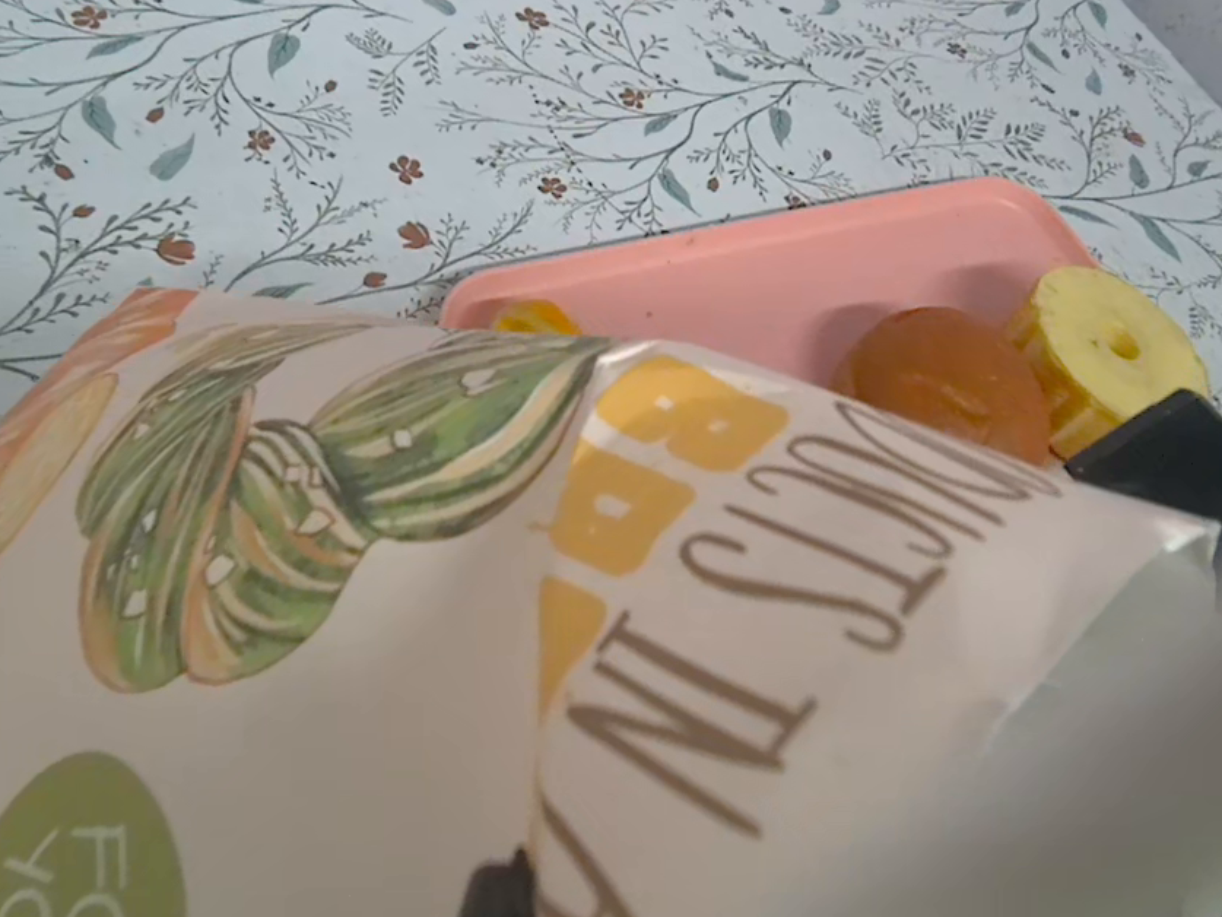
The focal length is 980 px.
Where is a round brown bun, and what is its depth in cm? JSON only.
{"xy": [933, 367], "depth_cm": 42.4}
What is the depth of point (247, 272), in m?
0.43
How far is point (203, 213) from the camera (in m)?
0.44
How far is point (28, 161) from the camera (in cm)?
43.5
